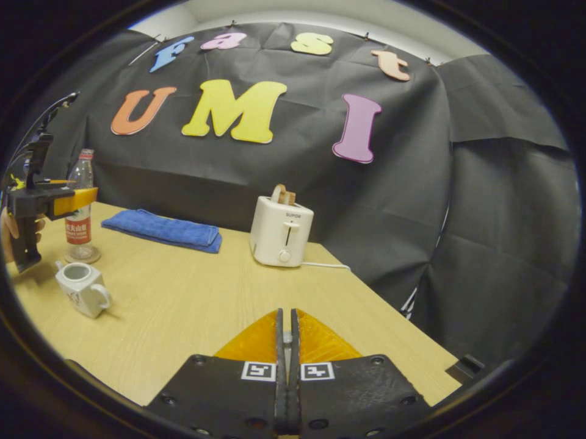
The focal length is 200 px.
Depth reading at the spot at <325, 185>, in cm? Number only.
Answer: 65.7
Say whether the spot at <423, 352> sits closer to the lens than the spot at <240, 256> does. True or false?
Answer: true
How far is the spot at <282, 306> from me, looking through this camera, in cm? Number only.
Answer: 30.9
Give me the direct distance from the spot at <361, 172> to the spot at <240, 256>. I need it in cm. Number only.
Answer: 48.5
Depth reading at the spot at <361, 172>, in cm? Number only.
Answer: 63.7
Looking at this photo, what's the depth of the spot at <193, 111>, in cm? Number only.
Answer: 57.9
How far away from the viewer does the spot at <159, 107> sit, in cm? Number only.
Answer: 55.5
